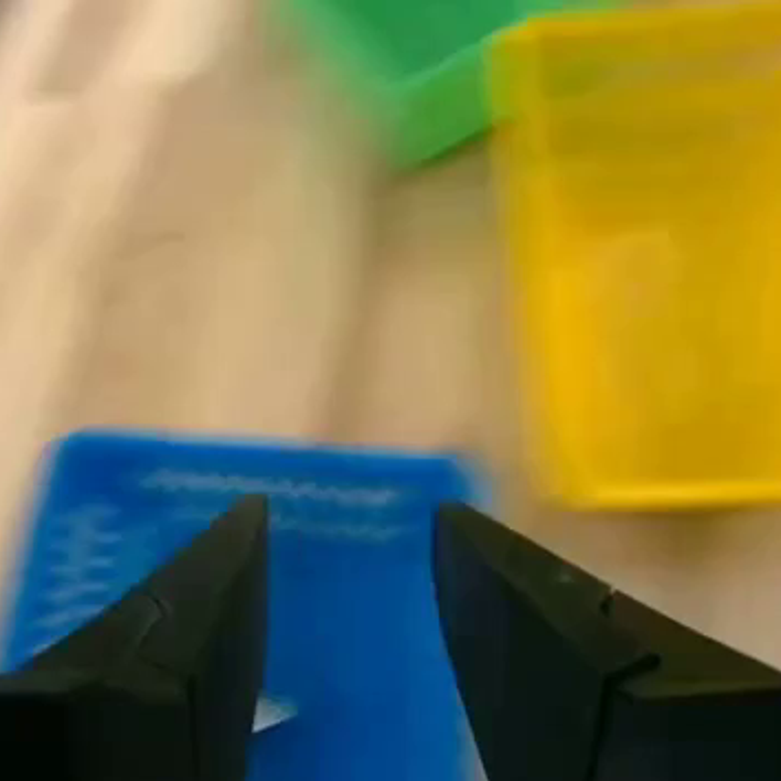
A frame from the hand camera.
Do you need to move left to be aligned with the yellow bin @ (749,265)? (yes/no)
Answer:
no
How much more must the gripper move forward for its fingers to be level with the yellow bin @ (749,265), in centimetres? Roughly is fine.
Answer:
14 centimetres
